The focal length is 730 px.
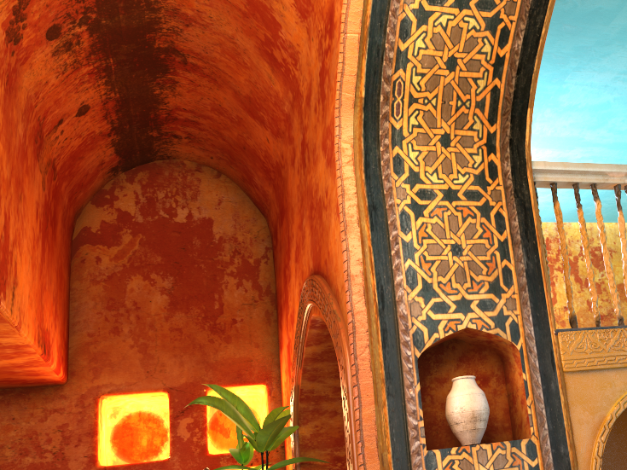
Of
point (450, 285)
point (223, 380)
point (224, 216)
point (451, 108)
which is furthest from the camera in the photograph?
point (224, 216)

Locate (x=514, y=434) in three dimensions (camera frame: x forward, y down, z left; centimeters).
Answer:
(407, 117, -118)

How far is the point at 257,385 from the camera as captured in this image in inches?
324

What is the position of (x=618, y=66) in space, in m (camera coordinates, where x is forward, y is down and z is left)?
(5.96, -1.46, -2.55)

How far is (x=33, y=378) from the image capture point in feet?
24.7

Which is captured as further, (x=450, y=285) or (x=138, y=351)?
(x=138, y=351)

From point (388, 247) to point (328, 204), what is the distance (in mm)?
1034

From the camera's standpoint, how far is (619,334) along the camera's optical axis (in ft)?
13.6

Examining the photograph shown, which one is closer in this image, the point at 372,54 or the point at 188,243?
the point at 372,54

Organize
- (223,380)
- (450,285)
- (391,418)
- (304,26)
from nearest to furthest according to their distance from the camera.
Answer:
(391,418) → (450,285) → (304,26) → (223,380)

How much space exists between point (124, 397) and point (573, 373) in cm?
541

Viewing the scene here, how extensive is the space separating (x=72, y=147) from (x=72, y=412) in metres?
2.58

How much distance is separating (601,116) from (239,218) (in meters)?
4.24

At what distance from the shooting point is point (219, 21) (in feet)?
21.4

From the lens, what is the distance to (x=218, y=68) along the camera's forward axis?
23.4ft

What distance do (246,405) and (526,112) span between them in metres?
3.92

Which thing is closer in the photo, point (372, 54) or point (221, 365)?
point (372, 54)

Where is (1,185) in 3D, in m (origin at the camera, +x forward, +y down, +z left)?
(5.56, -0.30, 2.03)

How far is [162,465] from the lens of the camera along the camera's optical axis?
774cm

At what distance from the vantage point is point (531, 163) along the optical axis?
4518 mm

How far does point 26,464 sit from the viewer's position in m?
7.61

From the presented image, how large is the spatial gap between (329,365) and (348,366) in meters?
2.19

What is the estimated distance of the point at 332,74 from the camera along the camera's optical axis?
16.2 ft
